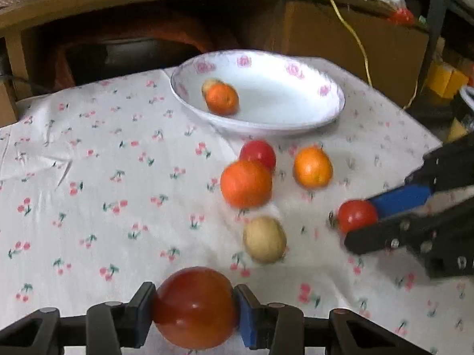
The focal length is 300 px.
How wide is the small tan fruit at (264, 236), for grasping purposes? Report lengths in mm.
Approximately 26 mm
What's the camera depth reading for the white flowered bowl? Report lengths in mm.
Approximately 313 mm
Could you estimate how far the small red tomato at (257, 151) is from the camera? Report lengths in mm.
Approximately 222 mm
